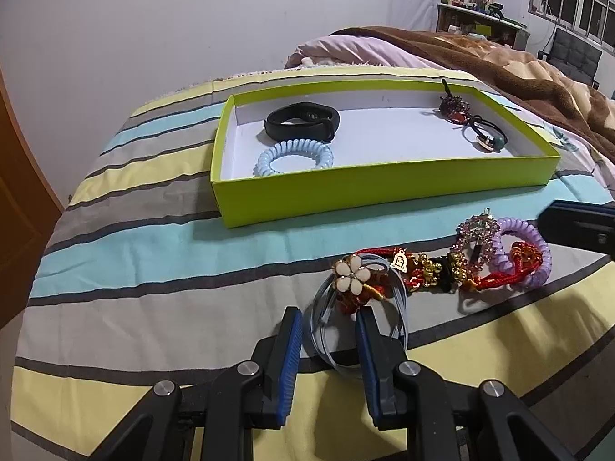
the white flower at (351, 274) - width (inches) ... 0.6
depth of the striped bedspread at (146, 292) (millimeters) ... 133
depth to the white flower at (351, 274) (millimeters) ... 119
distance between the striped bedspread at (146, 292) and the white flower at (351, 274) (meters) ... 0.116
